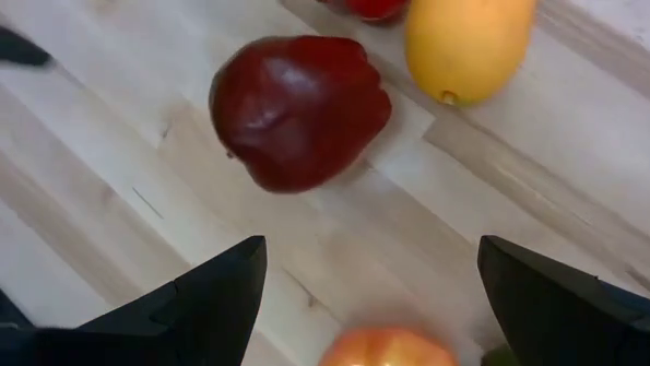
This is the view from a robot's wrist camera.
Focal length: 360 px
To line up with the red pepper at (299, 103), the gripper must shift left.
The arm's lateral step to align the jaws with the yellow fruit at (467, 34) is 39 millimetres to the right.
The up/down move of the end effector in its own frame that lines it up with the red pepper at (299, 103) is 38 millimetres up.
Along the tool axis, the red pepper at (299, 103) sits beyond the tool tip by 64 millimetres.
The up/down offset of the yellow fruit at (467, 34) from the tool axis, in the gripper frame, is 66 millimetres up.
